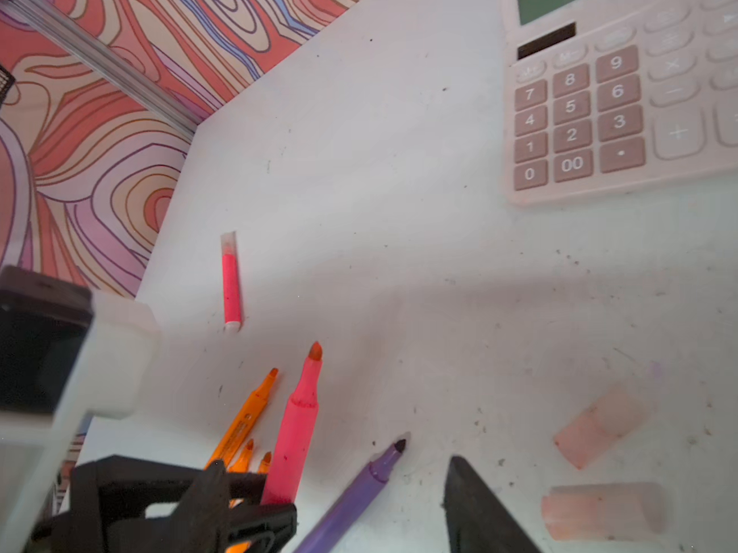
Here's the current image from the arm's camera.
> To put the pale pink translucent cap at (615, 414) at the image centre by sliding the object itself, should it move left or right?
left
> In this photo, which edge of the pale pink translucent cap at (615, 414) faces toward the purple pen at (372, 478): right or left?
left
